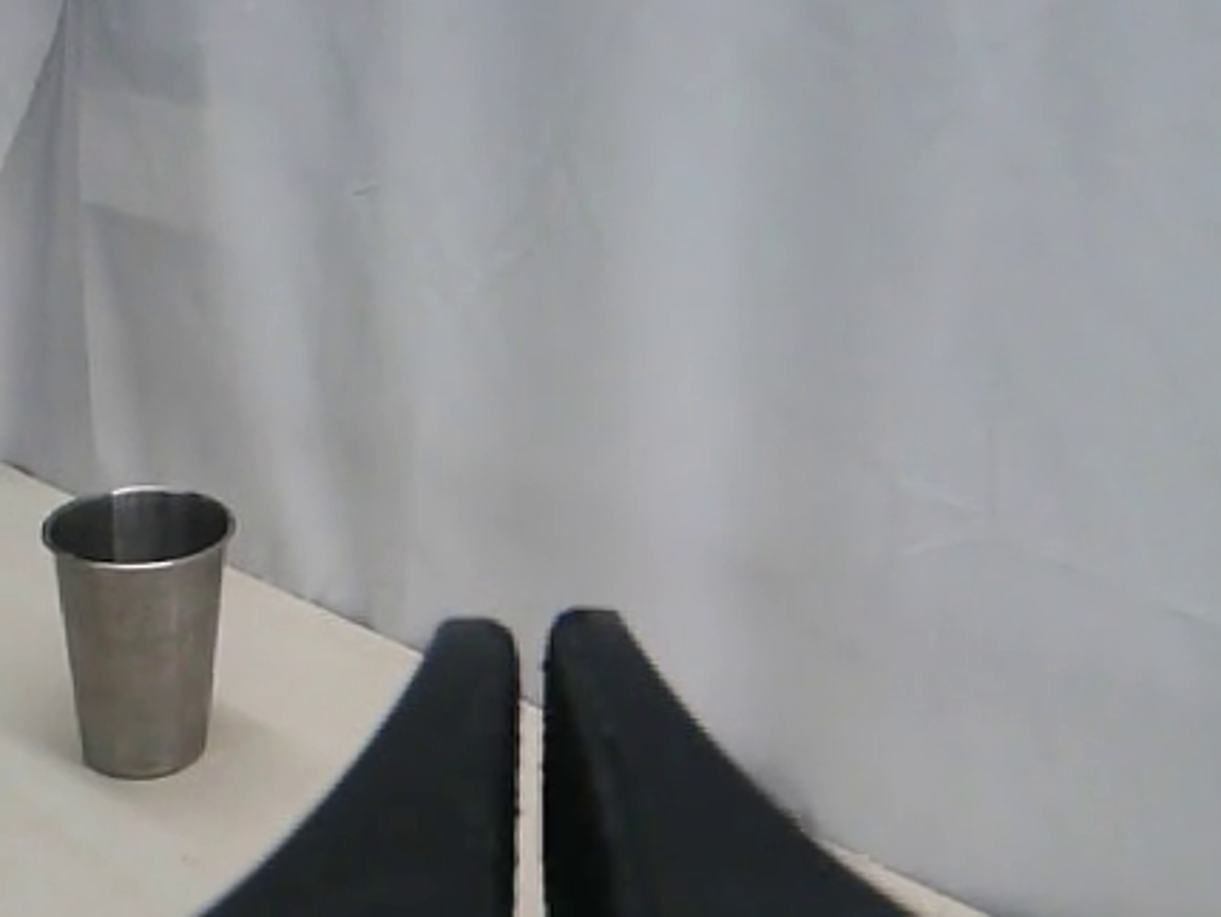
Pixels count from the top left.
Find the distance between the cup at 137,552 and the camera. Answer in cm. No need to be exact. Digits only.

70

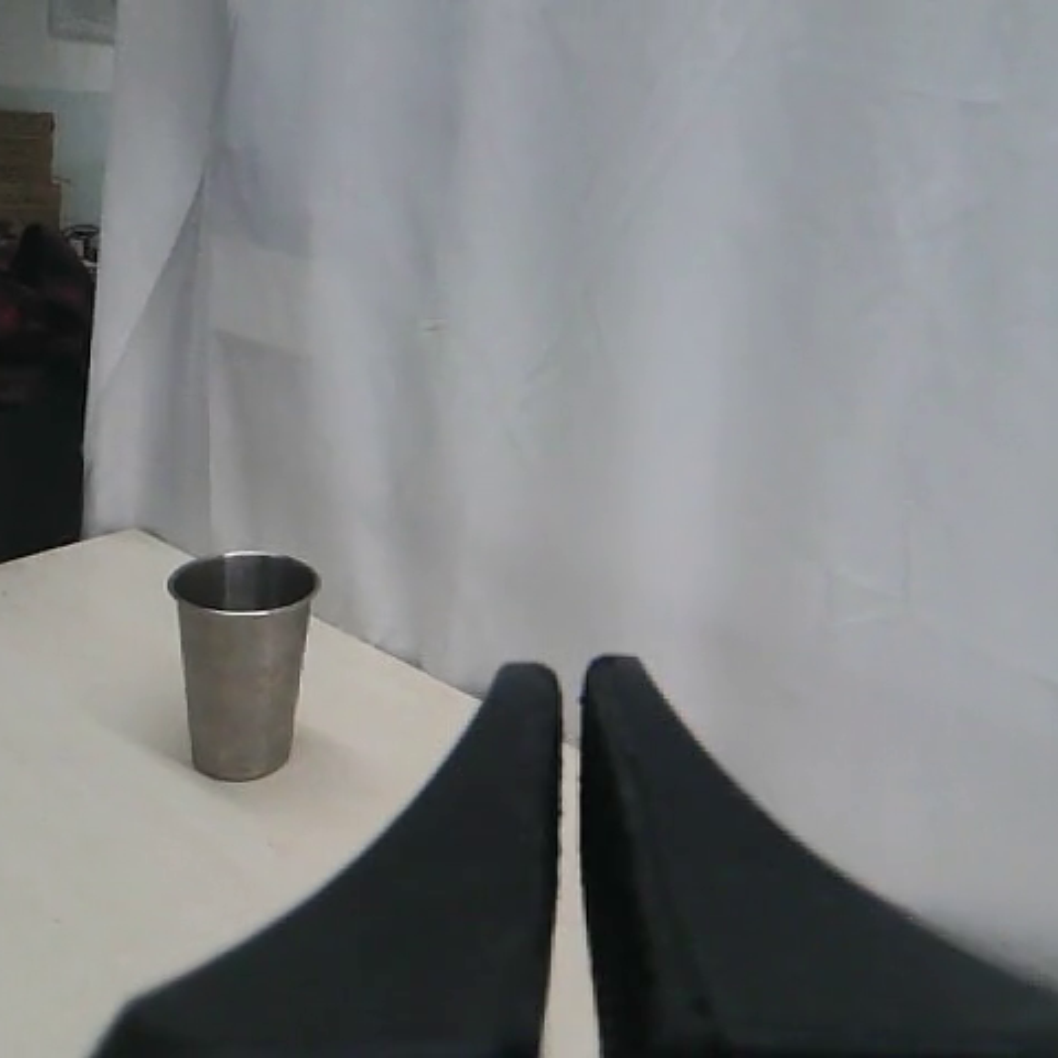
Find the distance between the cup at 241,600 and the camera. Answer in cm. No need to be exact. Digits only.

70

